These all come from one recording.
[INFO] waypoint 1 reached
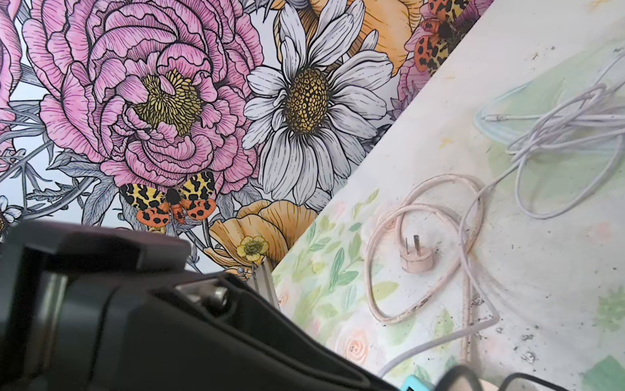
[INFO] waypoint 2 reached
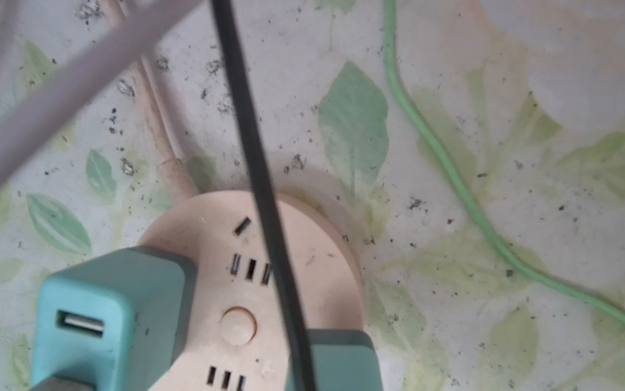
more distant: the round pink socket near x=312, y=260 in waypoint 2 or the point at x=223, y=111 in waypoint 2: the point at x=223, y=111 in waypoint 2
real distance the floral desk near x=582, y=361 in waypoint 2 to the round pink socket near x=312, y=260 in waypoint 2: 134 mm
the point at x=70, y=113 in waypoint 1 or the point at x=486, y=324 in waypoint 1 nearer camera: the point at x=486, y=324 in waypoint 1
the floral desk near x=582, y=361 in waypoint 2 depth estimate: 142 mm
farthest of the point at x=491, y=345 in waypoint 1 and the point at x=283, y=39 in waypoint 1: the point at x=283, y=39 in waypoint 1
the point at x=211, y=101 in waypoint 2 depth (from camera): 162 mm
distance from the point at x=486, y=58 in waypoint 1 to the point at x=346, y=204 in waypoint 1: 294 mm
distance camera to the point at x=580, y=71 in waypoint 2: 143 mm
